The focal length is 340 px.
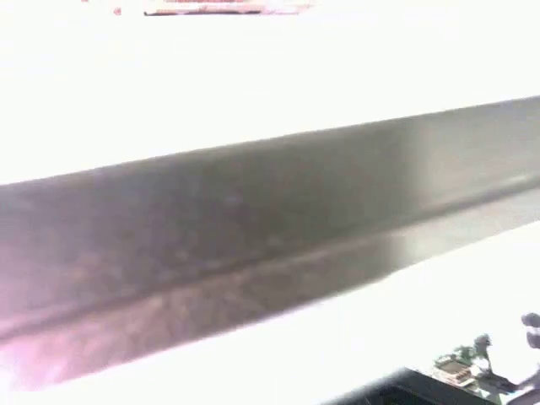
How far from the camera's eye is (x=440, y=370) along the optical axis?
19.8cm

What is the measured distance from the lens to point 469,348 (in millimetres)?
211

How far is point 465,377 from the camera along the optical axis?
0.626ft

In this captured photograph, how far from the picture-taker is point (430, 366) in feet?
0.659
